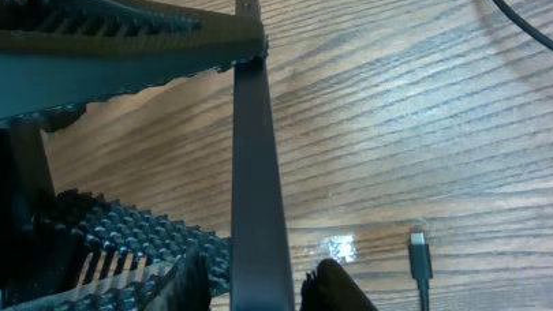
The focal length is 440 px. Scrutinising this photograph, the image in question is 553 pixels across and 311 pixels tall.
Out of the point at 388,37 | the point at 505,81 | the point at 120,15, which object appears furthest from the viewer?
the point at 388,37

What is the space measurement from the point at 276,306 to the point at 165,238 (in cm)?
10.3

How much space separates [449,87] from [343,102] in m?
0.068

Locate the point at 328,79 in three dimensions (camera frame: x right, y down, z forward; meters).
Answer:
(0.035, -0.052, 0.300)

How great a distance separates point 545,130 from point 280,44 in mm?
176

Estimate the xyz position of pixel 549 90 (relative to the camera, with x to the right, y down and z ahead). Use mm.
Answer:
(163, -39, 264)

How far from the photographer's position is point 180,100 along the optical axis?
1.081 ft

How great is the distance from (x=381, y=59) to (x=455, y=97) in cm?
5.2

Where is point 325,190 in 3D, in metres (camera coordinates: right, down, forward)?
(0.032, 0.022, 0.296)

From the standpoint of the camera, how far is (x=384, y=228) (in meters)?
0.285

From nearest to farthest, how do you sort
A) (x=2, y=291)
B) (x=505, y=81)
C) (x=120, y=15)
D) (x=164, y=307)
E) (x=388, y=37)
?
(x=164, y=307) < (x=120, y=15) < (x=2, y=291) < (x=505, y=81) < (x=388, y=37)

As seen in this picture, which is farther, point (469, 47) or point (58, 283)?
point (469, 47)

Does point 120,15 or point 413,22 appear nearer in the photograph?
point 120,15

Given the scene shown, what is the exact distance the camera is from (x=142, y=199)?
1.089 feet

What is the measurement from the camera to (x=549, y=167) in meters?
0.262

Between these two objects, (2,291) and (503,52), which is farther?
(503,52)

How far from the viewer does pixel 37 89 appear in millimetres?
88

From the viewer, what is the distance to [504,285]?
26.5 cm

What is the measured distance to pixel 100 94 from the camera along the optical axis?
0.310 ft

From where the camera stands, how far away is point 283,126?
30.7 cm

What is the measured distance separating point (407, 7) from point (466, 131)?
9.0 centimetres

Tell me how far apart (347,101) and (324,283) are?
0.223m

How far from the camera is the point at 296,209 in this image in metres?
0.301
